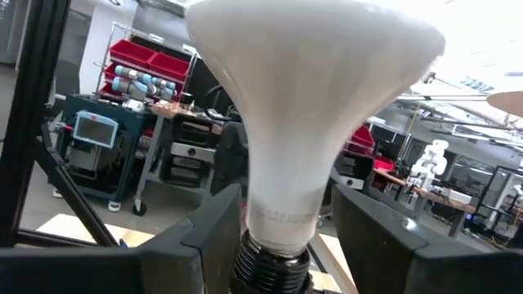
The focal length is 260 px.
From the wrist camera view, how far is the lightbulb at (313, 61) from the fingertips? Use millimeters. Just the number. 53
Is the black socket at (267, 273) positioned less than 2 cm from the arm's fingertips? No.
